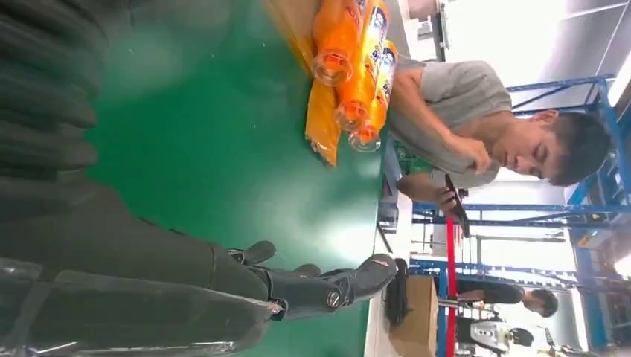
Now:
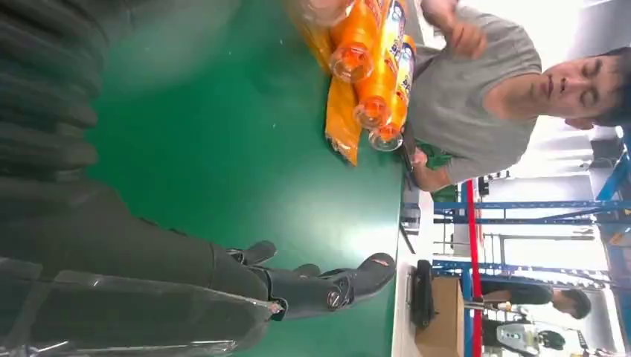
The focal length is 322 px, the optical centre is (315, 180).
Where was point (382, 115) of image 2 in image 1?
[361, 118]
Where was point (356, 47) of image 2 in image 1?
[337, 52]
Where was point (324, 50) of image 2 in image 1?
[306, 54]
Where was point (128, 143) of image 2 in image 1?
[110, 141]
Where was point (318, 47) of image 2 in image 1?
[301, 50]
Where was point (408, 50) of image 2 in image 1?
[390, 56]
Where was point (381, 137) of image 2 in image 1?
[360, 139]
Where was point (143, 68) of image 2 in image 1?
[126, 70]
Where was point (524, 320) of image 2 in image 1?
[496, 318]
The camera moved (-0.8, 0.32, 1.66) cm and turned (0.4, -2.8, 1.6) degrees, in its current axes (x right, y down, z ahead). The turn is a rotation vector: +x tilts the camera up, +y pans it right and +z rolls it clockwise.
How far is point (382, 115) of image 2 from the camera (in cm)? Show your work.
Same point in image 1: (361, 118)
Lens distortion: small
With the camera's turn undone = (361, 118) rotated by (-0.4, 2.8, -1.6) degrees = (375, 118)
Shift in x = 375 - 382 = -7 px, too small to triangulate
Estimated depth ~ 53.9 cm
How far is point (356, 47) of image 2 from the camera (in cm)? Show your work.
Same point in image 1: (337, 52)
Lens distortion: small
With the camera's turn undone = (337, 52) rotated by (-0.4, 2.8, -1.6) degrees = (349, 53)
Shift in x = 349 - 356 = -7 px, too small to triangulate
Estimated depth ~ 44.9 cm
